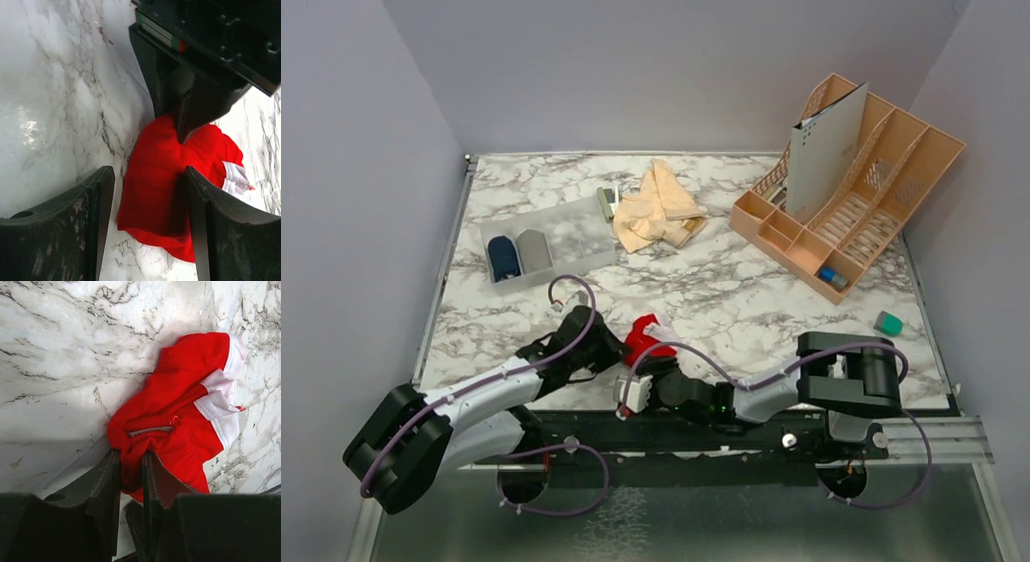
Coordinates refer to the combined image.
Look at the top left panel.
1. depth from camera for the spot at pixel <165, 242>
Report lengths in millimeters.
approximately 150 millimeters
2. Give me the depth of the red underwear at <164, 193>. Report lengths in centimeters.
approximately 14 centimeters
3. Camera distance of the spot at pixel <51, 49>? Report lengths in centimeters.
approximately 14 centimeters
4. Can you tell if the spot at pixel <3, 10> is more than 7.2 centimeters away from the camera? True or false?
true
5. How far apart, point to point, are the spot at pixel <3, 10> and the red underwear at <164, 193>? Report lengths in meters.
approximately 0.14 meters
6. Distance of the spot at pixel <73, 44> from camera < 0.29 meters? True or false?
true
